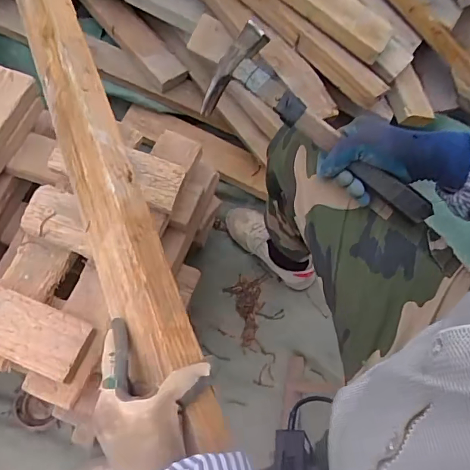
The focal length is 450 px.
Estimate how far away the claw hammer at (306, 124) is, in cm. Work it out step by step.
Edges: (237, 38), (417, 223)
Physical span across the line of sight ~ 33.9 cm
Span in pixels = sqrt((417 - 237)**2 + (223 - 38)**2) = 258 px
Depth = focal length * physical span / span in pixels = 450 * 33.9 / 258 = 59.1 cm
